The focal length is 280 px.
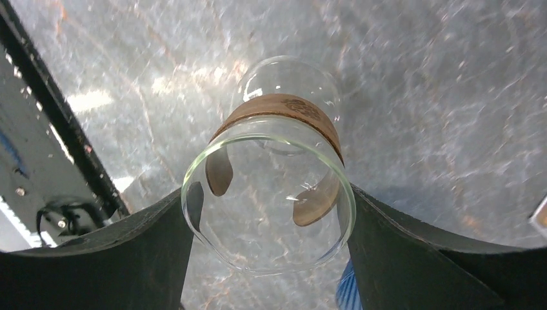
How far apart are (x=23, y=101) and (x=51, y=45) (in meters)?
0.07

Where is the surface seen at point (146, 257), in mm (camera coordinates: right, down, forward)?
(-39, 32, 86)

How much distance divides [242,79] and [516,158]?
25.6cm

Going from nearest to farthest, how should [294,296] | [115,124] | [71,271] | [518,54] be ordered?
[71,271] < [518,54] < [115,124] < [294,296]

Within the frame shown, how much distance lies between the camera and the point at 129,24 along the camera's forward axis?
0.22 meters

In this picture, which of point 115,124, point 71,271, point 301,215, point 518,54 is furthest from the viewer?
point 115,124

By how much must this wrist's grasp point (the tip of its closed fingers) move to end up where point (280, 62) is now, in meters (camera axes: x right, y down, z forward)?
(0.009, -0.093, 0.076)

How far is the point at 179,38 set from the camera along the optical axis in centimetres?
22.2

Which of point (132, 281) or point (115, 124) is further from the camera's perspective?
point (115, 124)

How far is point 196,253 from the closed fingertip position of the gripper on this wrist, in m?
0.24

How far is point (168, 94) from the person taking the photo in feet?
0.81

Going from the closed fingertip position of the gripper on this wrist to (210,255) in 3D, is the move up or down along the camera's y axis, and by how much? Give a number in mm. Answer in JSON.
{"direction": "down", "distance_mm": 106}

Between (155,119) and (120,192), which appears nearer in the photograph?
(155,119)

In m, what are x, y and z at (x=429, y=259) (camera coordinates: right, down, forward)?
(0.037, 0.024, 0.064)

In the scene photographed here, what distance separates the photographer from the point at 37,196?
0.31m

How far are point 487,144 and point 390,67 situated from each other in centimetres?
11.8

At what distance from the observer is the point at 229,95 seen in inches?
9.55

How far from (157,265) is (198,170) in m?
0.04

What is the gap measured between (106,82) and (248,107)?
180 mm

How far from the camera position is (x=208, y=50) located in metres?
0.23

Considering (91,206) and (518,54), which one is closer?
(518,54)

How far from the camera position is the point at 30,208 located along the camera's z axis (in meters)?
0.32

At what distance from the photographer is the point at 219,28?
0.22 meters

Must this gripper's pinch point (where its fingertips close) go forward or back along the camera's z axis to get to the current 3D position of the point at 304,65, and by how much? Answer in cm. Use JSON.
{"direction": "forward", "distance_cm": 7.5}

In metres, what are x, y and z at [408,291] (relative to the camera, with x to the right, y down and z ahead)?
(0.037, 0.037, 0.074)

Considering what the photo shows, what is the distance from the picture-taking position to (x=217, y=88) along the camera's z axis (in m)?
0.24

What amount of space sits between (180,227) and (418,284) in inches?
3.52
